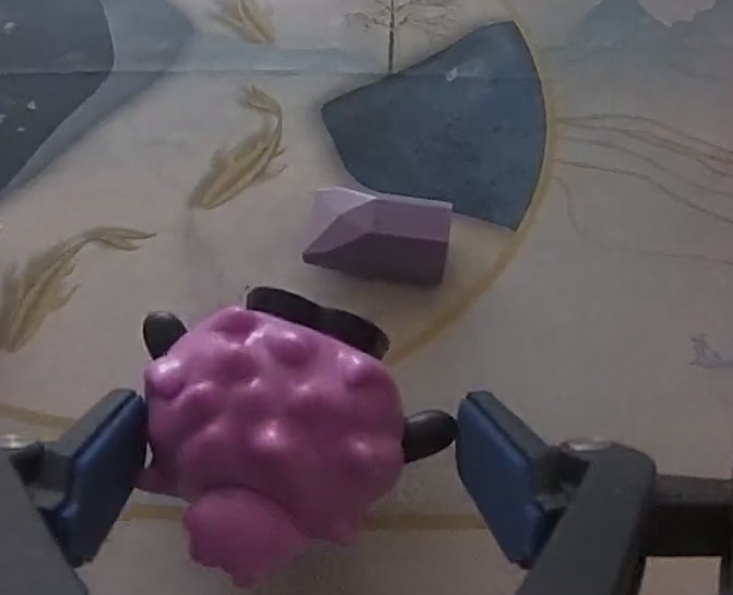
can see the purple block	Y
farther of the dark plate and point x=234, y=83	No dark plate in view
purple bumpy toy (x, y)	x=279, y=421
